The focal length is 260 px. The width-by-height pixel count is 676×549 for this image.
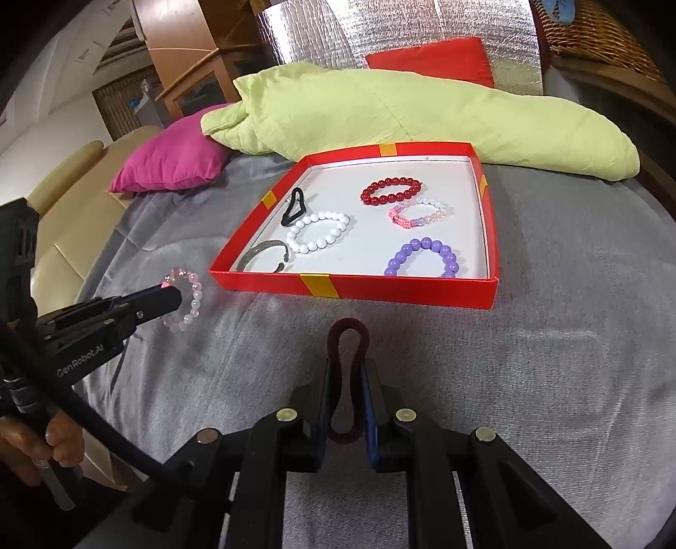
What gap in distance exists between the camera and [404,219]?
9.26 inches

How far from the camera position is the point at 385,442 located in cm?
7.0

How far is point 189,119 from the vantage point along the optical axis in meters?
0.528

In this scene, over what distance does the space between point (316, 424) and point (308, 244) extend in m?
0.200

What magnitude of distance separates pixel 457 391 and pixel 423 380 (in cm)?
2.3

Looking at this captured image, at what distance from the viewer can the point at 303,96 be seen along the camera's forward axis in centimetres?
34.7

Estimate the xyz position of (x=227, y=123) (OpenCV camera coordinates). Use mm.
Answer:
(-247, -376, 425)

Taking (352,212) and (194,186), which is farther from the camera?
(194,186)

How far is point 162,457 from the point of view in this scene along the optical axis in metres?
0.156

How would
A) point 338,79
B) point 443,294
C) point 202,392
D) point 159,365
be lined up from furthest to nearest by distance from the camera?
point 338,79
point 159,365
point 202,392
point 443,294

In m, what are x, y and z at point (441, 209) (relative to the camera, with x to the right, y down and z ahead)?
(0.097, -0.087, 0.233)

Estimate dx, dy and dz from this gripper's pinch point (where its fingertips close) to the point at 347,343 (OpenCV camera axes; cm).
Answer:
(0.2, -0.5, 5.0)

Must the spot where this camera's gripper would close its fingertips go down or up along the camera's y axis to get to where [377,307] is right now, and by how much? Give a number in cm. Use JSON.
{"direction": "up", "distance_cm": 3.0}

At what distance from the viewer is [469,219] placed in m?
0.222

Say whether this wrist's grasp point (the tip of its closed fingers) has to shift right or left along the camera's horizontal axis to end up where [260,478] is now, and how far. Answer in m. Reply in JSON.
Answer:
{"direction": "left", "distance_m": 0.021}

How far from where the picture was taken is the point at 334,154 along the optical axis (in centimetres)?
37.0

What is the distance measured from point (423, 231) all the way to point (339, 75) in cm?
35.6

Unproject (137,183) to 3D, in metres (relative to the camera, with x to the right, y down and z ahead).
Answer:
(-0.570, -0.320, 0.500)

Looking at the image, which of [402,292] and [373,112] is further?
[373,112]

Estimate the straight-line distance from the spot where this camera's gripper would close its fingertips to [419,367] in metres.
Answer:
0.053

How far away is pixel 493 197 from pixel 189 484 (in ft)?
1.095

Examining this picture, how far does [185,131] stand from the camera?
1.616 ft

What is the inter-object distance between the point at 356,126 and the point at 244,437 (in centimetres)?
43.3

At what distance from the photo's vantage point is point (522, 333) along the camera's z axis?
14.4cm

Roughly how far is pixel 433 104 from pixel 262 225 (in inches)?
12.28

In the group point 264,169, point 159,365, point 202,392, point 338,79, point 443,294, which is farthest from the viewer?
point 264,169

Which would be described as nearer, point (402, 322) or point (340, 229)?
point (402, 322)
